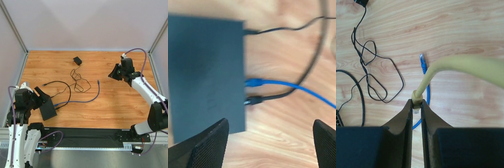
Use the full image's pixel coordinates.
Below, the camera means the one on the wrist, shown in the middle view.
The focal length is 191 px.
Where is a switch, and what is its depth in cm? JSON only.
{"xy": [203, 70], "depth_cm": 23.9}
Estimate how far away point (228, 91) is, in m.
0.261
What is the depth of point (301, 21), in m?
0.320
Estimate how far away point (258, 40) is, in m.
0.292
